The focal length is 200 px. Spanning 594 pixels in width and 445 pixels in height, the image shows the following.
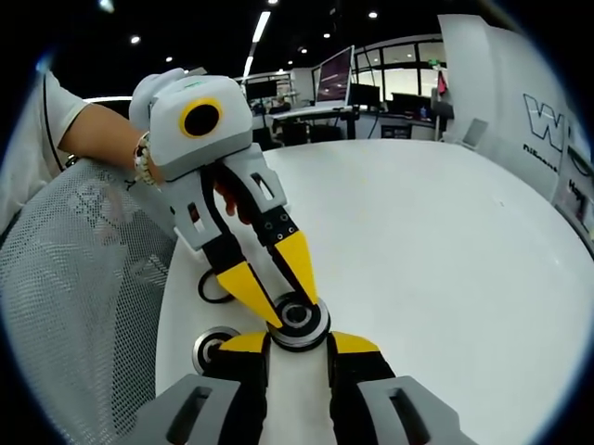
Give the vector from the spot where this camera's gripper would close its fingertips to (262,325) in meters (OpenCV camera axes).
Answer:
(-0.032, 0.005, 0.009)

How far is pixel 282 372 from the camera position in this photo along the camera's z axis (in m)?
0.105

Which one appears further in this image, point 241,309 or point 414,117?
point 414,117

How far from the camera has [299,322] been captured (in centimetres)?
11.6

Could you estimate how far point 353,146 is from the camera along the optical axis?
50.7cm

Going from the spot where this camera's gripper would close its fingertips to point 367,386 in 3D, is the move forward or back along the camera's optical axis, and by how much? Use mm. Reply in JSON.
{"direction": "back", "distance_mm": 77}

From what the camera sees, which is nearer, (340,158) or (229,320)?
(229,320)

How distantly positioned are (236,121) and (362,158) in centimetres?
37.4

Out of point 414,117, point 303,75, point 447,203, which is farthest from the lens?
point 303,75

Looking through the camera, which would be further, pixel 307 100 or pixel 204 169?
pixel 307 100

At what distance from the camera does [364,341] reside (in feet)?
0.271

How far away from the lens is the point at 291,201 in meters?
0.273

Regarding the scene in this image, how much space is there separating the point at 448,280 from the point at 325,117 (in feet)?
2.099

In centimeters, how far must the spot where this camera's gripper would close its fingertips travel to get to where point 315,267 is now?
6.1

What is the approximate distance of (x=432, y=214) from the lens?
0.222 metres

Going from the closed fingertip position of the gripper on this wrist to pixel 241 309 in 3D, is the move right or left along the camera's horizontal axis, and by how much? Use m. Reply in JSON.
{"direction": "left", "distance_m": 0.051}

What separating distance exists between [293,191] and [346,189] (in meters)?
0.082

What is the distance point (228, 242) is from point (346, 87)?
633 millimetres

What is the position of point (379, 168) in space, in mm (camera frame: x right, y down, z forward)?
(163, -140, 360)

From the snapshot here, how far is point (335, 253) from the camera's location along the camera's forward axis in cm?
18.6

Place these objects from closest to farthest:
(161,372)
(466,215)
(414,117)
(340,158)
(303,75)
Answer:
1. (161,372)
2. (466,215)
3. (340,158)
4. (414,117)
5. (303,75)

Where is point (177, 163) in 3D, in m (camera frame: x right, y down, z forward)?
(-0.082, -0.049, 0.107)

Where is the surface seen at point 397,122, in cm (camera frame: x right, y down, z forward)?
(101.8, -118.1, 159.9)

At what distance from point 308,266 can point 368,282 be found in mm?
63

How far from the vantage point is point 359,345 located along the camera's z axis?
0.079 meters

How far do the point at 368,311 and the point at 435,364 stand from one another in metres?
0.070

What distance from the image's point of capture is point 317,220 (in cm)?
23.2
